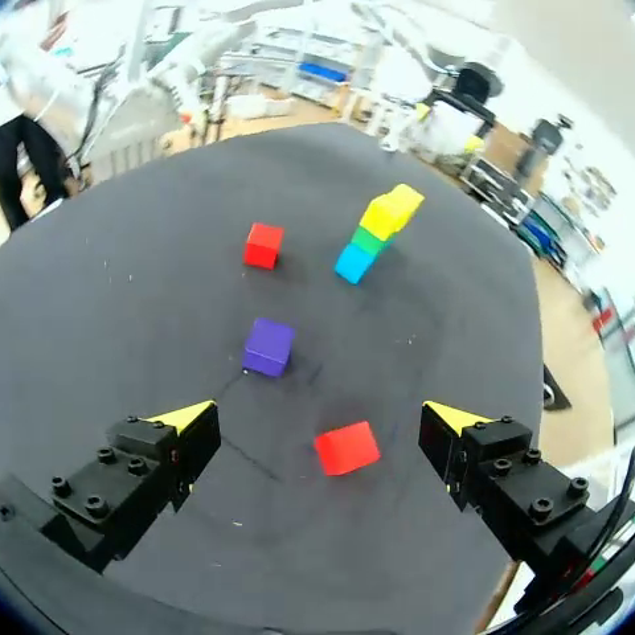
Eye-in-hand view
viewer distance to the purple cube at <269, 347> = 19.0 cm
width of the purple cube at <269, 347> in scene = 3.1 cm
